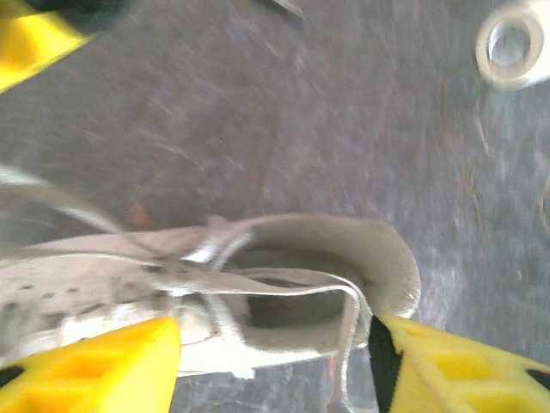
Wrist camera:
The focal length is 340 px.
### Which has fewer pixel columns between it and the image's left edge: the shoe seen at x=295, y=277 or the tape roll seen at x=512, y=49?
the shoe

### In a top-to-bottom list of what's in the photo, would the shoe seen at x=295, y=277 be placed after the tape roll seen at x=512, y=49?
yes

### Always grabbing the rightmost remaining item in view, which of the tape roll seen at x=512, y=49 or the shoe seen at x=295, y=277 gets picked second?
the shoe

